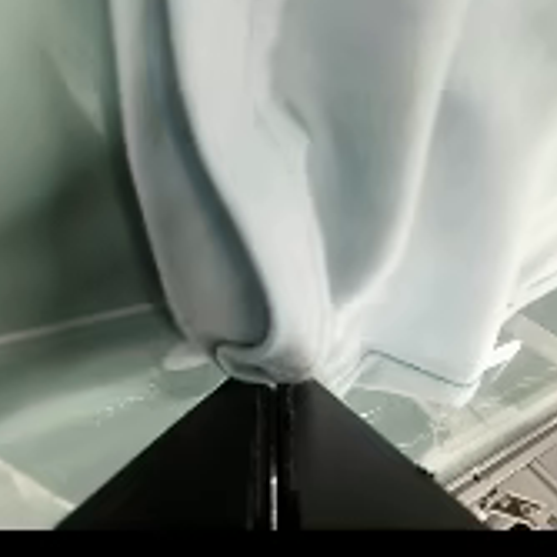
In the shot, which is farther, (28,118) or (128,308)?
(128,308)

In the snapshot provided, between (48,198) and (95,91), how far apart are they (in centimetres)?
1.7

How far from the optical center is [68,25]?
9.6cm

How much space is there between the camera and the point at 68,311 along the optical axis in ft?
0.420

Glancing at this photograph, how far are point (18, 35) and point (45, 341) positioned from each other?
0.053 metres

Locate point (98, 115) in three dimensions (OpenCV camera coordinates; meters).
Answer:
(-0.024, -0.022, 0.107)

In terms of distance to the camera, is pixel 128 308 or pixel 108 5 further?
pixel 128 308

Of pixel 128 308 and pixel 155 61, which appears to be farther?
pixel 128 308

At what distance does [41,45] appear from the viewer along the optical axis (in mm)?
96

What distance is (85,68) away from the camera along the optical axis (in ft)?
0.332

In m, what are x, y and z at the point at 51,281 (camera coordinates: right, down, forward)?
(-0.034, 0.001, 0.122)

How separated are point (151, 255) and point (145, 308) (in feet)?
0.039

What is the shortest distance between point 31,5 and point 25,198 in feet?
0.090

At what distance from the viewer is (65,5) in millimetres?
94

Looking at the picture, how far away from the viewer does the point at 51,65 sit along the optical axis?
9.8cm

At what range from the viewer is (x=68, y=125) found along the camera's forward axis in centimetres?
10.5

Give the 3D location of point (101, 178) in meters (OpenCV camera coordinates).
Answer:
(-0.025, -0.014, 0.115)

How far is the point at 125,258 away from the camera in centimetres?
12.8

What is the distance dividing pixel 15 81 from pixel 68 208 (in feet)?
0.074

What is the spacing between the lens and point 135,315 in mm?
138
